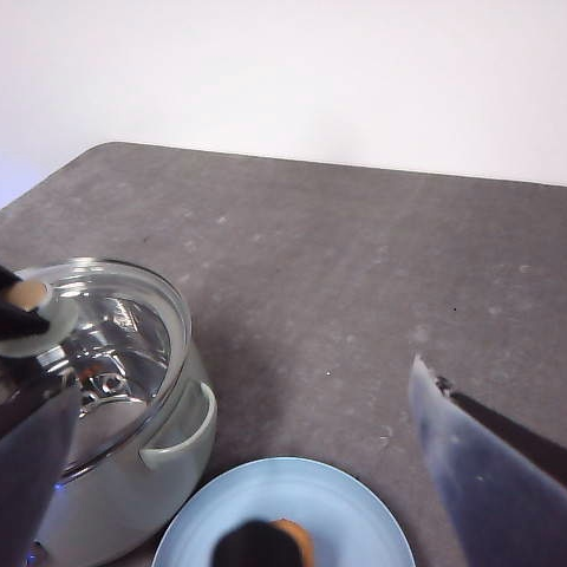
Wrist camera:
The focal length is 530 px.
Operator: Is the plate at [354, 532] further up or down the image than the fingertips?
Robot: In the image, the plate at [354, 532] appears further down.
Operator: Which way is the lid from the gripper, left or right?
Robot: That's left.
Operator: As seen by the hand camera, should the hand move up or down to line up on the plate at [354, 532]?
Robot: Down, as the camera sees it.
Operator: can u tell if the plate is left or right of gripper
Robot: Right, judging by the image.
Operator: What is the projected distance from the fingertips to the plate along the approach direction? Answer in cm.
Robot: 20.9 centimetres more.
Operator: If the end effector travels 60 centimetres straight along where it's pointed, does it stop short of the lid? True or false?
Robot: false
